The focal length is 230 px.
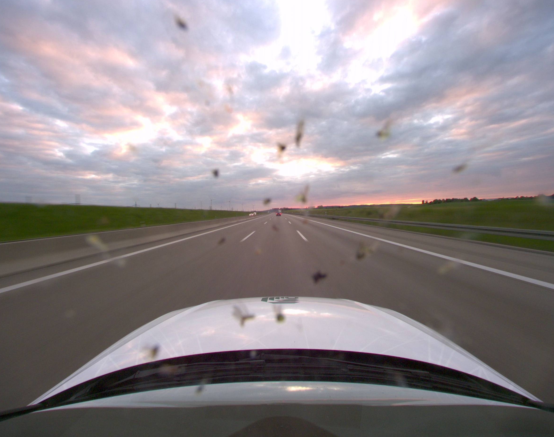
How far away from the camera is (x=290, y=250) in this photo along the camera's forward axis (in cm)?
895

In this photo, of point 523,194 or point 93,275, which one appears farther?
point 523,194

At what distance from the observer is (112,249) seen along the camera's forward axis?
369 inches

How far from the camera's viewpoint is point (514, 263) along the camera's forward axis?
6255 mm

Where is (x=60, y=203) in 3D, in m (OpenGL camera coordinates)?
(-33.66, 2.39, -35.37)

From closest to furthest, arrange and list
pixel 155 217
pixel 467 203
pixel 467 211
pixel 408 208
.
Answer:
pixel 467 211
pixel 467 203
pixel 408 208
pixel 155 217

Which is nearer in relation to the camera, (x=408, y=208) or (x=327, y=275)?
(x=327, y=275)

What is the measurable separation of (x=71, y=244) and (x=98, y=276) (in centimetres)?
328

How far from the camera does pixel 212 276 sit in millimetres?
5444

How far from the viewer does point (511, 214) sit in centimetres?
1185

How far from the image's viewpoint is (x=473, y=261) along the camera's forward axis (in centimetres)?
661

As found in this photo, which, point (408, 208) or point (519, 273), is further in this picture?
point (408, 208)

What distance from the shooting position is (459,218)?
1491 centimetres

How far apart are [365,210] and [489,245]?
80.0 ft

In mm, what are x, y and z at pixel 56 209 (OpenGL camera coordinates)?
(-32011, 1381, -33099)

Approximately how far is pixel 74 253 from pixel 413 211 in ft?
74.5

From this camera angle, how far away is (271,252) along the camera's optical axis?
8.68 metres

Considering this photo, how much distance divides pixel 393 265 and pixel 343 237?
22.1 ft

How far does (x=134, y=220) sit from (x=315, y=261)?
1927 inches

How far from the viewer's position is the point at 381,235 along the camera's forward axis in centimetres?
1386

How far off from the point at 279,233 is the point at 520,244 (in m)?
11.4

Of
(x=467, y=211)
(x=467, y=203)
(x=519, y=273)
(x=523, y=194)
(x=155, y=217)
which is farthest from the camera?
(x=155, y=217)

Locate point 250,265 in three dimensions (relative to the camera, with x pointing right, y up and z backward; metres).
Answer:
(-0.75, -1.32, -6.59)
